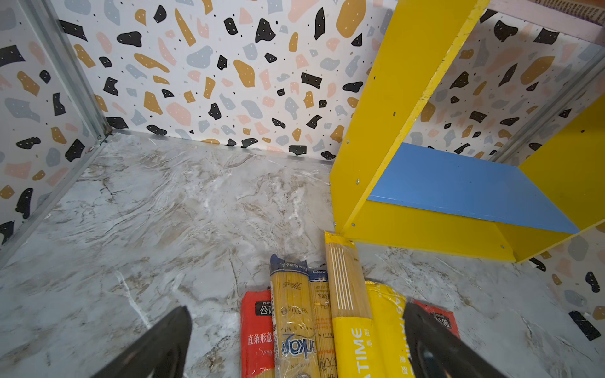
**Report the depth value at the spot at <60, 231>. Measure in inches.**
14.6in

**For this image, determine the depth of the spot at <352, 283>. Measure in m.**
0.382m

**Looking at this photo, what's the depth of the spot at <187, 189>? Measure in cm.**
48.4cm

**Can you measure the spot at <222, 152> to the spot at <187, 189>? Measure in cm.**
14.8cm

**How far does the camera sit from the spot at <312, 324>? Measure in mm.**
329mm

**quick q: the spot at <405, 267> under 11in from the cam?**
Nope

